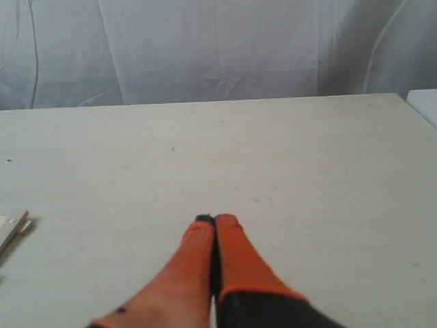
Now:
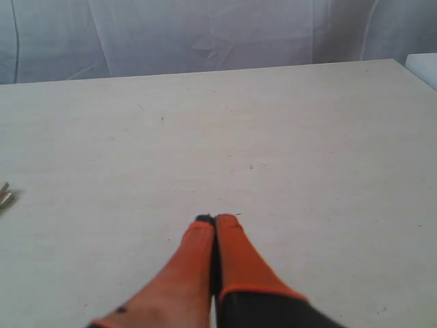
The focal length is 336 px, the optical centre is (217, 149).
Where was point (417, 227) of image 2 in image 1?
[413, 266]
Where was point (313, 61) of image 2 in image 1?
[317, 93]
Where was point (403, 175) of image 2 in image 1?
[402, 214]
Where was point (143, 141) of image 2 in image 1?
[154, 170]
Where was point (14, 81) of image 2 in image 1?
[31, 105]
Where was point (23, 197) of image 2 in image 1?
[41, 225]
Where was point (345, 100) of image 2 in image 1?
[348, 135]
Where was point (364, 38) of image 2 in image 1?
[367, 72]
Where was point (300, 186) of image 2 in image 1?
[302, 221]
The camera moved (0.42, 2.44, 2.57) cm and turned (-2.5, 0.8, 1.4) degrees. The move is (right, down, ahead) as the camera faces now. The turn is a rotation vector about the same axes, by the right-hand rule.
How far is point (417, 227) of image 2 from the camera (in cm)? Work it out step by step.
Same point in image 1: (413, 266)
Lens distortion: small
Without the rotation = (413, 266) rotated by (2.5, -0.8, -1.4) degrees = (407, 244)
Disparity in y = 244 - 227 = 17 px
Pixels from centre = 244 - 149 = 95 px
Depth = (focal length · move down - pixels from centre · move ahead) / disparity = (336 · 2.44 - 95 · 2.57) / 17 = (819.84 - 244.15) / 17 = 575.69 / 17 = 33.9 cm
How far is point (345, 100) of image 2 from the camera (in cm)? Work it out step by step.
Same point in image 1: (348, 135)
Lens distortion: small
Without the rotation = (348, 135) rotated by (2.5, -0.8, -1.4) degrees = (342, 117)
Disparity in y = 117 - 100 = 17 px
Pixels from centre = 117 - 149 = -32 px
Depth = (focal length · move down - pixels from centre · move ahead) / disparity = (336 · 2.44 - (-32) · 2.57) / 17 = (819.84 - (-82.24)) / 17 = 902.08 / 17 = 53.1 cm
